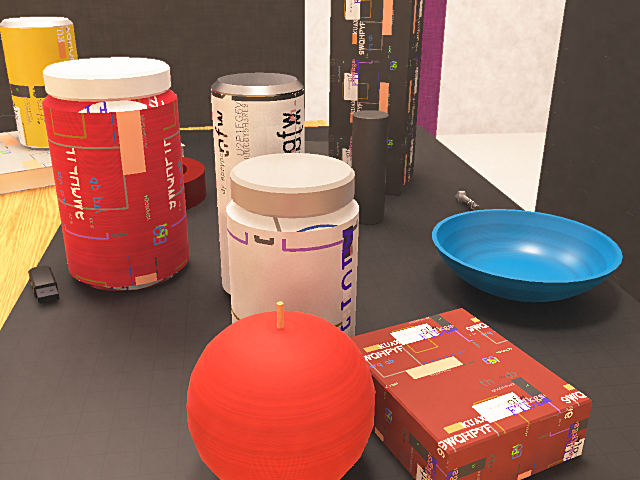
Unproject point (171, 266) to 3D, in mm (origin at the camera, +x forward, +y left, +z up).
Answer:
(427, 97, -17)

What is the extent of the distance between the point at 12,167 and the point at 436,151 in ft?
1.424

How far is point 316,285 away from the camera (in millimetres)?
316

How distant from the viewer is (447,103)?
375.3 cm

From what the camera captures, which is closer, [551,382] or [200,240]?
[551,382]

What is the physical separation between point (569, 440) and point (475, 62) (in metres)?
3.654

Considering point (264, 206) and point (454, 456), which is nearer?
point (454, 456)

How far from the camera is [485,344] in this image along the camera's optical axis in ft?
1.017

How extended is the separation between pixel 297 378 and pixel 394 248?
26.7 centimetres

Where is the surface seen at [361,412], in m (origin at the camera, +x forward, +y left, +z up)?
(0.241, -0.015, -0.064)

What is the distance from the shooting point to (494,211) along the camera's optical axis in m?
0.476

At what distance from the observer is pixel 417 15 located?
56.2 cm

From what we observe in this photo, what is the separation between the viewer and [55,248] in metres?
0.481

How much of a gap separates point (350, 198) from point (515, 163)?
3.155 m

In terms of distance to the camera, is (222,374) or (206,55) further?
(206,55)

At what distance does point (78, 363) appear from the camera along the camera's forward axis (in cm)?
34.5

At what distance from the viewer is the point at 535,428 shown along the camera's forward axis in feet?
0.856

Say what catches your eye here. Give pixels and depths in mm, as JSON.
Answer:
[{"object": "jar", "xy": [117, 170], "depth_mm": 384}]
